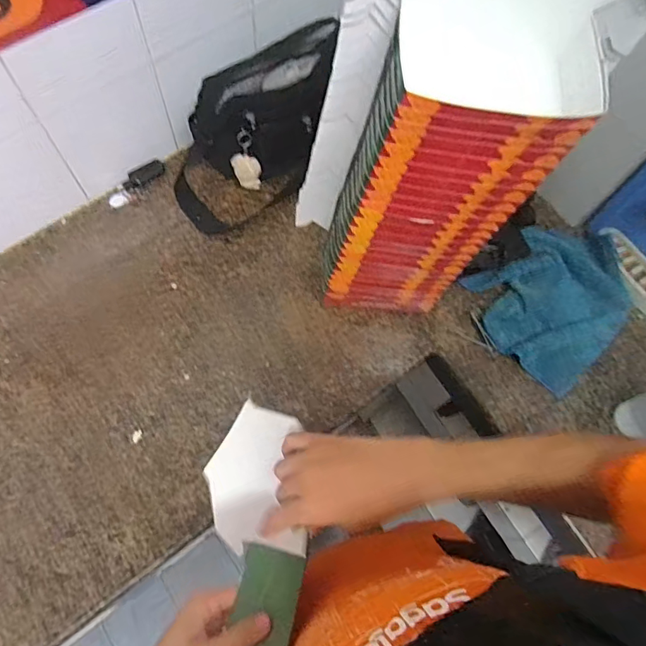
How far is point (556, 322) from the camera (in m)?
0.768
